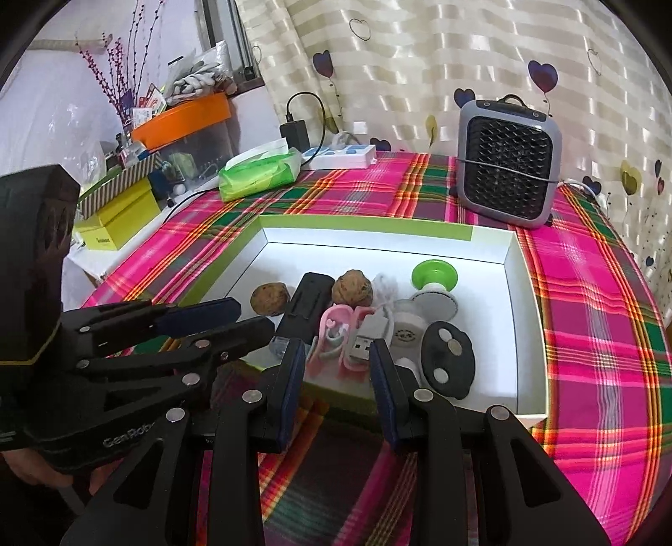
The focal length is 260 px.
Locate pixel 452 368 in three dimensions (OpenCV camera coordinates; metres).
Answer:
(0.061, 0.044, 0.118)

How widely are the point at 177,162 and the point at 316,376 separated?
0.612 meters

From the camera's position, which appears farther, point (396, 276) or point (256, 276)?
point (256, 276)

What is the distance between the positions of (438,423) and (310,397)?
3.45 inches

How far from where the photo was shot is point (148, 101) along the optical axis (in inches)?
14.91

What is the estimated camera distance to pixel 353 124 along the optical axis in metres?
0.459

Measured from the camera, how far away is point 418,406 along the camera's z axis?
7.1cm

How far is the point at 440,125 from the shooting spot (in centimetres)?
39.5

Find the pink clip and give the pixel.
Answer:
(332, 332)

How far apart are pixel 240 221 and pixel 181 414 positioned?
0.305 meters

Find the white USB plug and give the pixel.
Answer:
(363, 342)

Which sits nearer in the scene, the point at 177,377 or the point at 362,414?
the point at 177,377

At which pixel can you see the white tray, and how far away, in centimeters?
(521, 269), 15.0 centimeters

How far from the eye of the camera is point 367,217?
0.212 metres

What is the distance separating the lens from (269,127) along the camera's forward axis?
0.559 m

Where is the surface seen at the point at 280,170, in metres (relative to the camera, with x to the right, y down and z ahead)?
(-0.084, -0.172, 0.369)

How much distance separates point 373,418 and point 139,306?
0.534ft

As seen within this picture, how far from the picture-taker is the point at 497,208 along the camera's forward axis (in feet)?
0.756

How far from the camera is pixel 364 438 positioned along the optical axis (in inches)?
4.77
